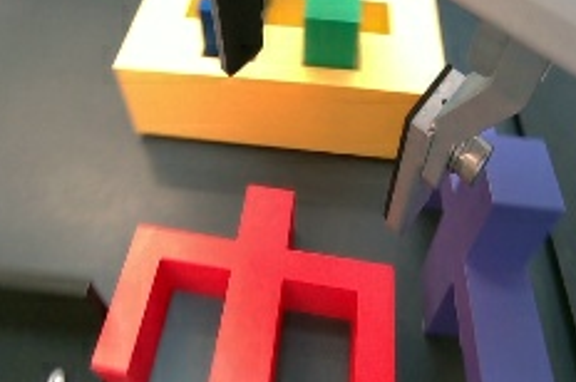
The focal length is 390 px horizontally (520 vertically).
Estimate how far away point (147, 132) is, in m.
0.309
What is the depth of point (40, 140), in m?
0.311
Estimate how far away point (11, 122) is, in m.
0.321
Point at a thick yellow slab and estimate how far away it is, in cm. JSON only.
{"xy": [165, 78], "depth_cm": 27.2}
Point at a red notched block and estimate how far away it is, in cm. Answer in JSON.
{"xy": [256, 274], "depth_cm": 22.2}
